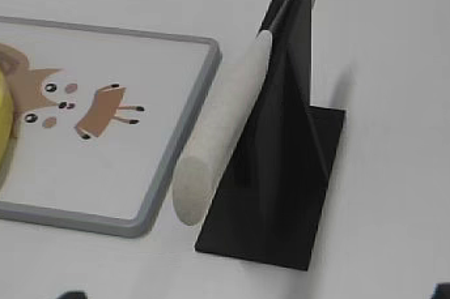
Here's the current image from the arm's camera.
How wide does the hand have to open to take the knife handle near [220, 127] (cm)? Roughly 2.2 centimetres.
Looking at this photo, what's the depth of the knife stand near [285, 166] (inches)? Roughly 17.1 inches.
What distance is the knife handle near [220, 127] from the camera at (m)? Roughly 0.295 metres.
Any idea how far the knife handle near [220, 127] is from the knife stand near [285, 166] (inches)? Roughly 5.6 inches.
